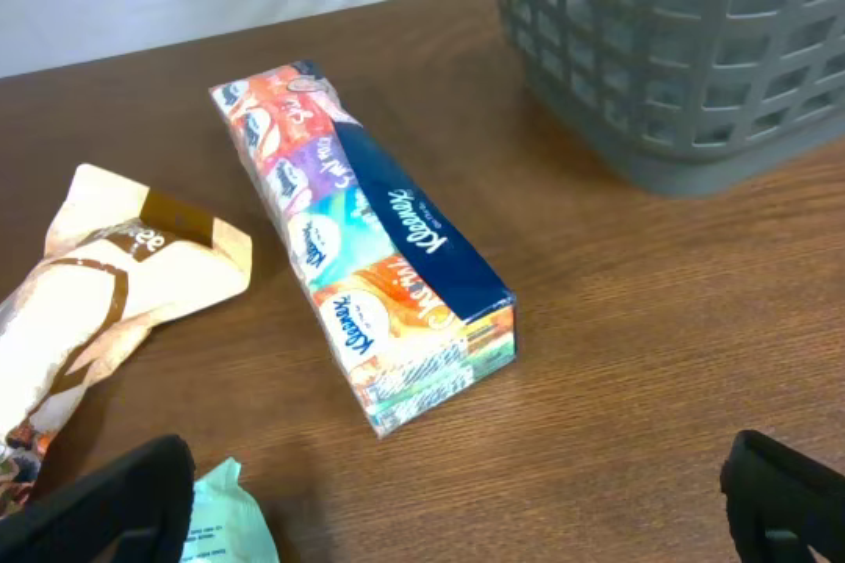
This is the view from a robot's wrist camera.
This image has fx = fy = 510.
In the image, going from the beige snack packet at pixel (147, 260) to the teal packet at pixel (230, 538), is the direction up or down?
Down

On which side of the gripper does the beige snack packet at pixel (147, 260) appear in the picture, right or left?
Left

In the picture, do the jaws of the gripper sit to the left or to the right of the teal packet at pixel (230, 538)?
Right

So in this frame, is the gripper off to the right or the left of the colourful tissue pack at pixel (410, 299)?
Right

